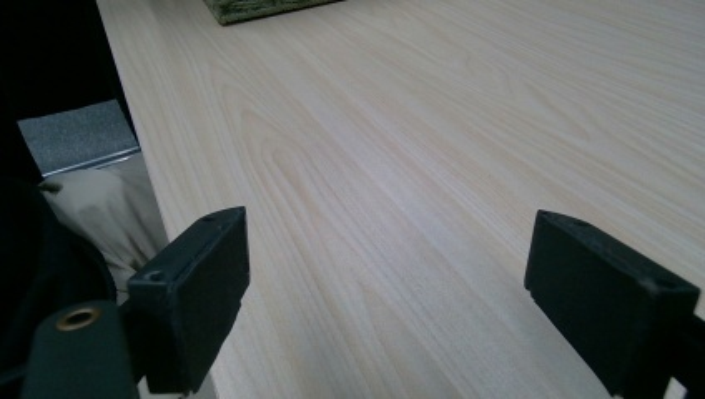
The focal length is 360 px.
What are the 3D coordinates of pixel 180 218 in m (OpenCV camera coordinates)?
(-0.086, 0.010, 0.180)

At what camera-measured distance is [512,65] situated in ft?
0.922

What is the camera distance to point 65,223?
27.5 cm

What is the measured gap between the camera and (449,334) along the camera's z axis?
0.139m

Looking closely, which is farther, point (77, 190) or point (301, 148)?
point (77, 190)

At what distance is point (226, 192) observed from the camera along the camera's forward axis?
0.193m

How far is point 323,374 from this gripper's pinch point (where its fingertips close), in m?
0.063

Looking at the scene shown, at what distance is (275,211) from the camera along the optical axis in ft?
0.600

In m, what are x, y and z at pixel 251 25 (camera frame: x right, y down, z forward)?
(-0.095, -0.164, 0.341)

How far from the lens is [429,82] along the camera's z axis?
0.265m

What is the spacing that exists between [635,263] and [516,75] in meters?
0.236

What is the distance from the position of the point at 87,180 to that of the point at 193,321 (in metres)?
0.300

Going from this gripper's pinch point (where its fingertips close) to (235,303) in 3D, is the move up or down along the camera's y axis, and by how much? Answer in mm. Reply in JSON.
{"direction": "down", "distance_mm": 19}

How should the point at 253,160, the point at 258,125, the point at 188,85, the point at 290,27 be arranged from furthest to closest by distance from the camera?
the point at 290,27 → the point at 188,85 → the point at 258,125 → the point at 253,160

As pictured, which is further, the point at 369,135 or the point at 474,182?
the point at 369,135

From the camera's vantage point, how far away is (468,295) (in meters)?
0.150

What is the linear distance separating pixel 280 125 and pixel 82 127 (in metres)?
1.379

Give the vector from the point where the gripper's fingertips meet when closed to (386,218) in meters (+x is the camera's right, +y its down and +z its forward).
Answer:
(0.008, 0.003, 0.066)

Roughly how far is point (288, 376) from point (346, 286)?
4.1 cm

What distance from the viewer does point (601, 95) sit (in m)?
0.250

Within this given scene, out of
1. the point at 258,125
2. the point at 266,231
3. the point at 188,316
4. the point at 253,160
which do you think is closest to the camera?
the point at 188,316

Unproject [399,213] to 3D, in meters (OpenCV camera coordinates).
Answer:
(0.024, 0.007, 0.181)

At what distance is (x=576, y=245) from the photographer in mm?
82

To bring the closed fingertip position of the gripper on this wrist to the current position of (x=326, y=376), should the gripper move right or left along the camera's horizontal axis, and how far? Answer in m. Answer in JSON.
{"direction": "left", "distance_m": 0.018}

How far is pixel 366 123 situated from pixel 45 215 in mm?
224

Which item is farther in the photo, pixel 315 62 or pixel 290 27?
pixel 290 27

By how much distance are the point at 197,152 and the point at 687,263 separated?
0.254 metres
